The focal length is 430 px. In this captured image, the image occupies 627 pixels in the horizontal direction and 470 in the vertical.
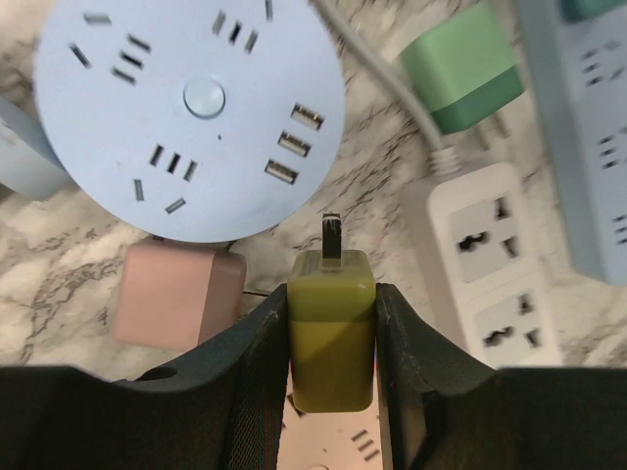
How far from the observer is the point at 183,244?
0.17 metres

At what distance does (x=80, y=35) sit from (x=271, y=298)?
0.364 ft

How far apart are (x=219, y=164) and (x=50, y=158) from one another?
5.6cm

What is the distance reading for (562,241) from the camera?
0.759 ft

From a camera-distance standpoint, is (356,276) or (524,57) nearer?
(356,276)

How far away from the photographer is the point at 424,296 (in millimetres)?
218

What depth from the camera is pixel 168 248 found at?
17.0 cm

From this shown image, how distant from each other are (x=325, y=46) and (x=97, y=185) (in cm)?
9.9

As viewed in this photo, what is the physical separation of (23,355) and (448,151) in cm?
20.5

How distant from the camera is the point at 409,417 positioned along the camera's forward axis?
2.78 inches

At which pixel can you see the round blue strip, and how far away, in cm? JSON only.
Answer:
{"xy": [186, 108], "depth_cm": 16.0}

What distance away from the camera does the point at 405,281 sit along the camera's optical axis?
8.49 inches

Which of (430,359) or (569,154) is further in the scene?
(569,154)

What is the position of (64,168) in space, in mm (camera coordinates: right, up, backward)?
(-87, 23, -158)

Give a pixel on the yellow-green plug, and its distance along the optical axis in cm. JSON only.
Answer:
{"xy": [330, 333], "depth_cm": 12.8}

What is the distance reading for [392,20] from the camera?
199 mm

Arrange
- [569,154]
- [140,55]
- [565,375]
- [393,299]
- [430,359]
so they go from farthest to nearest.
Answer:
[569,154]
[140,55]
[393,299]
[430,359]
[565,375]

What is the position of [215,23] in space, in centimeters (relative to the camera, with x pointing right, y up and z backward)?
(-3.5, 7.7, -15.8)

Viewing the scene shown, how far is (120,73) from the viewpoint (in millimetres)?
155
